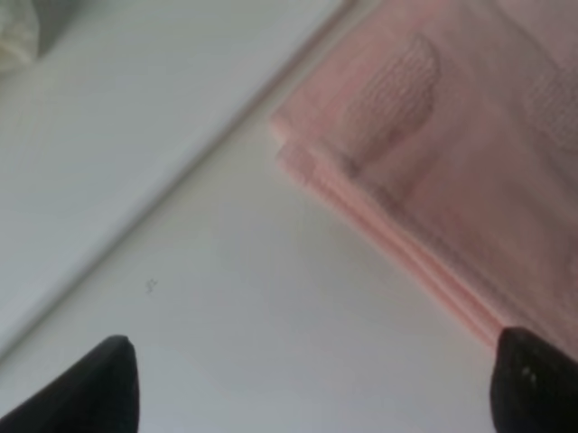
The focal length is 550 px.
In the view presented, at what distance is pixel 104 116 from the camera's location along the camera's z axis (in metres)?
0.205

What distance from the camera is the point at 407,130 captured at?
18.1cm

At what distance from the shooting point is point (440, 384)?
0.573 feet

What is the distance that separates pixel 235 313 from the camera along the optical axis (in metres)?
0.187

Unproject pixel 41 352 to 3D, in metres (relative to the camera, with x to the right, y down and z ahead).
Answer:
(-0.087, 0.049, 0.196)

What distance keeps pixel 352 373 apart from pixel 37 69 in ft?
0.507

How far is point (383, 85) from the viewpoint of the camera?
18.3 centimetres

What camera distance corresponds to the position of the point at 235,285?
0.188 meters

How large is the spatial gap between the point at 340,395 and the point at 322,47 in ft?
0.390

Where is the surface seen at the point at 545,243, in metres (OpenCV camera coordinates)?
(0.082, 0.009, 0.176)

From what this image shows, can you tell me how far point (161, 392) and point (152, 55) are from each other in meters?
0.121

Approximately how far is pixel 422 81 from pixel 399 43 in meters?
0.016

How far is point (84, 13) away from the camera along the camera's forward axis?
0.691ft

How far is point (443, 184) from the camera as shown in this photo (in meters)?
0.179

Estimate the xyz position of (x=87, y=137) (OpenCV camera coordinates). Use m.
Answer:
(-0.074, -0.028, 0.205)

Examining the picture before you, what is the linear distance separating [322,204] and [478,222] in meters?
0.050

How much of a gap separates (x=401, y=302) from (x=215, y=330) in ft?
0.207

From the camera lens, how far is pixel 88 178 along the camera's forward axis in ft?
0.663
